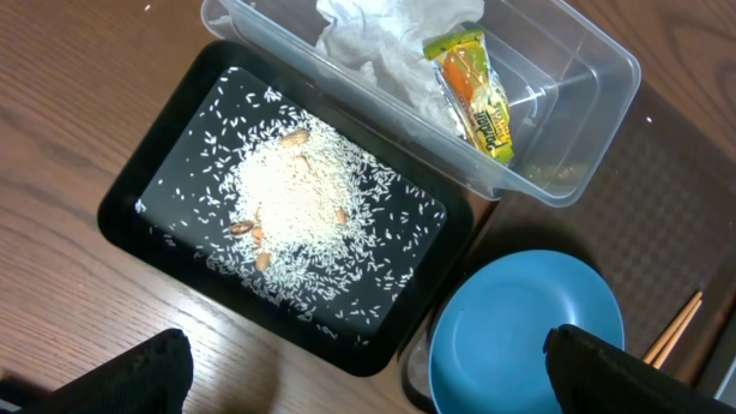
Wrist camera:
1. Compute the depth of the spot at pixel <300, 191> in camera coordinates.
14.1in
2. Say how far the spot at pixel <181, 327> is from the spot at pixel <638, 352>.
19.3in
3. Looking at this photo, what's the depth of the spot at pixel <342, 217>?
14.4in
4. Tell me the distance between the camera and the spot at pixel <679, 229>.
17.3in
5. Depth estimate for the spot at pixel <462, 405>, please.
15.5in
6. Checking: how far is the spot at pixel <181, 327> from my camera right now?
13.8in
